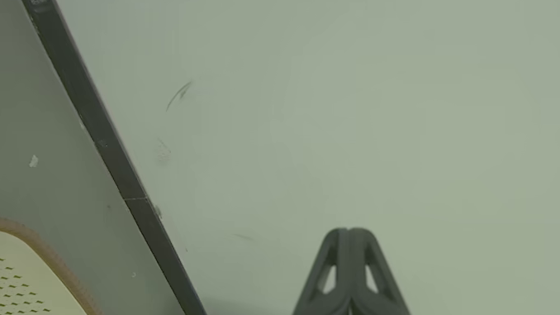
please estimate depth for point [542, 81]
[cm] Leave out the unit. 45.2
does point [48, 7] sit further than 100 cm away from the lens No
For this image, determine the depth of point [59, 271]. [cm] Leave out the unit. 41.5
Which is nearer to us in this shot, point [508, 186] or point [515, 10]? point [515, 10]
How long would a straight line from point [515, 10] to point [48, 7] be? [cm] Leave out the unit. 59.8
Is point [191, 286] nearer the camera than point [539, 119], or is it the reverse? point [539, 119]
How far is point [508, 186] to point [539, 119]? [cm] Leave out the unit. 10.6
